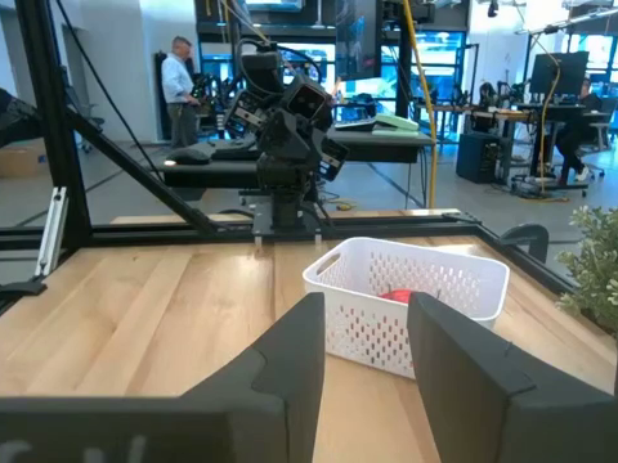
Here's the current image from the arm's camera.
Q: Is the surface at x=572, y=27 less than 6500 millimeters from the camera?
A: Yes
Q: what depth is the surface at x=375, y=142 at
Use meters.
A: 1.036 meters
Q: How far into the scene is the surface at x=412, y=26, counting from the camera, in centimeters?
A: 108.8 centimeters
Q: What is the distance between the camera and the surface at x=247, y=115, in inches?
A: 21.6 inches
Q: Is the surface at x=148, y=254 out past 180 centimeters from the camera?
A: No
